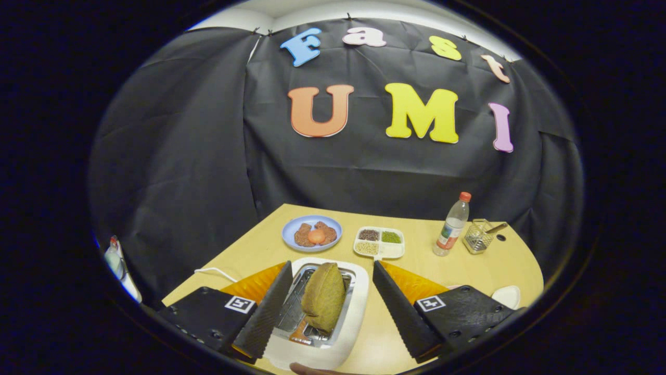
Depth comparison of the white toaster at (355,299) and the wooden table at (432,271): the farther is the wooden table.
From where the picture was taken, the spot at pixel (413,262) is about 41.4cm away.
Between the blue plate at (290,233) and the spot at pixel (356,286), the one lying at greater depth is the blue plate at (290,233).
